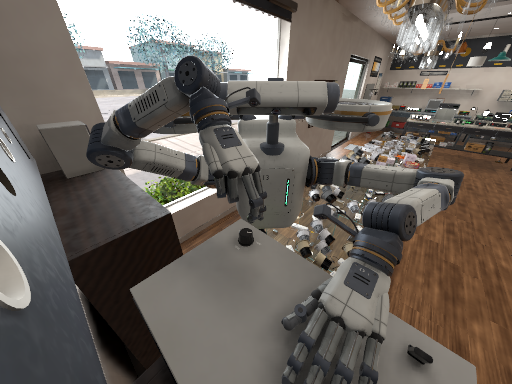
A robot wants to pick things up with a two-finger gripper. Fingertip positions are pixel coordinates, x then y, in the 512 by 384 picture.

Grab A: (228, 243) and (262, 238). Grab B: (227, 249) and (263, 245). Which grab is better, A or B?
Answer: A

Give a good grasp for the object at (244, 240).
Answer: [[228, 241], [263, 239]]

